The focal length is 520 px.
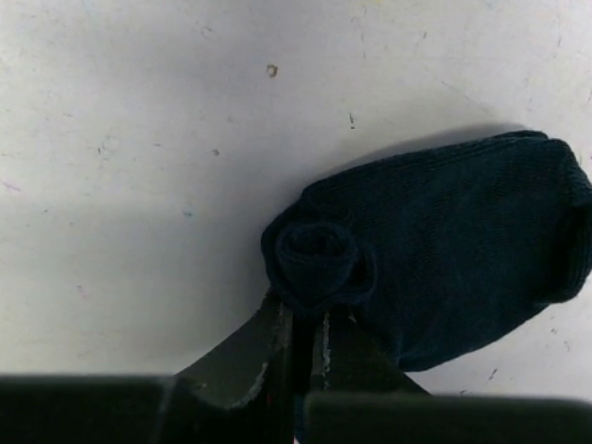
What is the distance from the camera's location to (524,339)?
218 mm

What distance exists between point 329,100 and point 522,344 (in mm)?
153

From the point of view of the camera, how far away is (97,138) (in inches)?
4.48

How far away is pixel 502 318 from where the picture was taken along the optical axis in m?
0.171

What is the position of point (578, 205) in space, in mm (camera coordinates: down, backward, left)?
(-5, -150, -85)

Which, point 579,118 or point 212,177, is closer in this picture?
point 212,177

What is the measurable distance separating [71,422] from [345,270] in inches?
3.95

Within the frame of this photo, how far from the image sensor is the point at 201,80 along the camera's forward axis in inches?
4.54

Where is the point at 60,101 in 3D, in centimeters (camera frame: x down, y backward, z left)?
(-2.4, -10.8, 4.7)

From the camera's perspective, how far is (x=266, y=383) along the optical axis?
77mm

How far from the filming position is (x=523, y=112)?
153mm

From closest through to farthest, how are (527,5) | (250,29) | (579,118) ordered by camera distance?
(250,29) < (527,5) < (579,118)

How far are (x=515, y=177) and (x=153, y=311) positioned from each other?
10.8 cm

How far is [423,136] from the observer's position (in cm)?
14.4

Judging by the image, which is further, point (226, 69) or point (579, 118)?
point (579, 118)

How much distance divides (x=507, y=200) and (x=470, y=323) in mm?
44

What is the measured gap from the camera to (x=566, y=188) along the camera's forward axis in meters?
0.151

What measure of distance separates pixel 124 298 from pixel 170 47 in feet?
0.211

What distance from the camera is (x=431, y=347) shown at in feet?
0.554

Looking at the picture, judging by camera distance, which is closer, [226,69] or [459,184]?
[226,69]

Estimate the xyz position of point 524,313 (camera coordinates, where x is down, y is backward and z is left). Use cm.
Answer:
(3.1, -17.2, -7.8)

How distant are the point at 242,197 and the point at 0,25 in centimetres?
6.1

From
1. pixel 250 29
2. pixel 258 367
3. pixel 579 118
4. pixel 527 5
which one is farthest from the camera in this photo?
pixel 579 118
